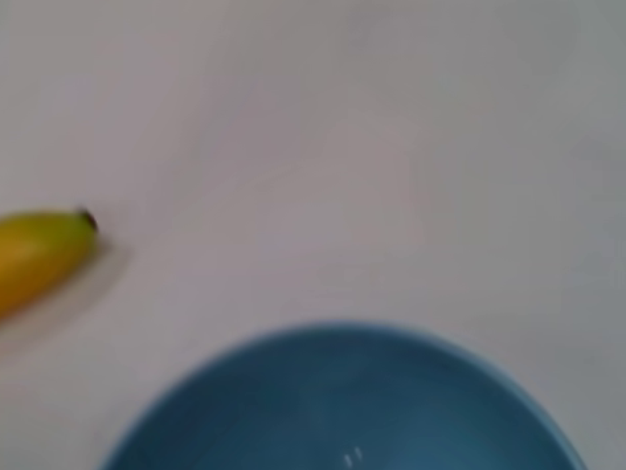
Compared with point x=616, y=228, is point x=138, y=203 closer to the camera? No
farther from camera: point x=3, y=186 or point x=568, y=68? Farther: point x=3, y=186
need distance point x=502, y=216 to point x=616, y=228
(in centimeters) Estimated: 4.2 centimetres.
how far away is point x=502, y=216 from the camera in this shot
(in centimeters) About 30.9 centimetres.
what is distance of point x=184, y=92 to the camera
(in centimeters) Looks like 38.6 centimetres.
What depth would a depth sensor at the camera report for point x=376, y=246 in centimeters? That's 31.7 centimetres.
